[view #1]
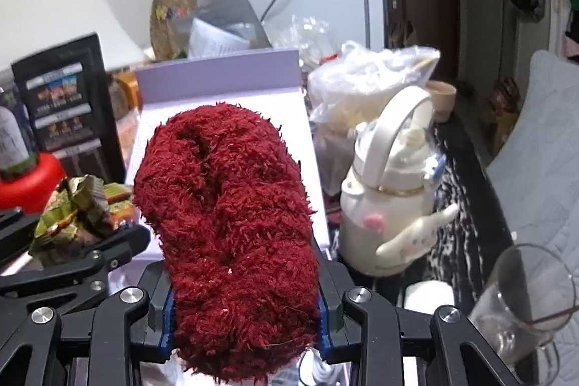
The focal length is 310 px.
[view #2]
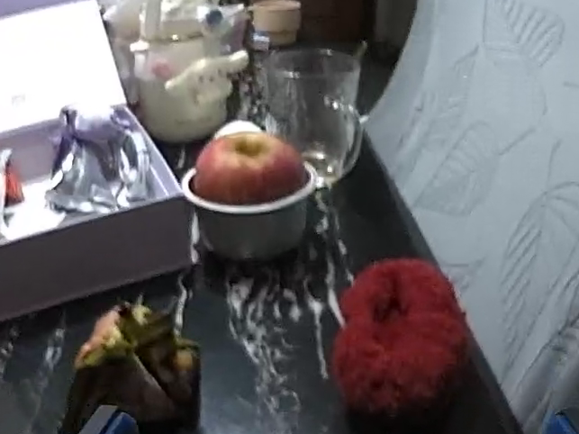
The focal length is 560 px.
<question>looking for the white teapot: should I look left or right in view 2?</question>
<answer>left</answer>
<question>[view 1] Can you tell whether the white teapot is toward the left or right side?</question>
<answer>right</answer>
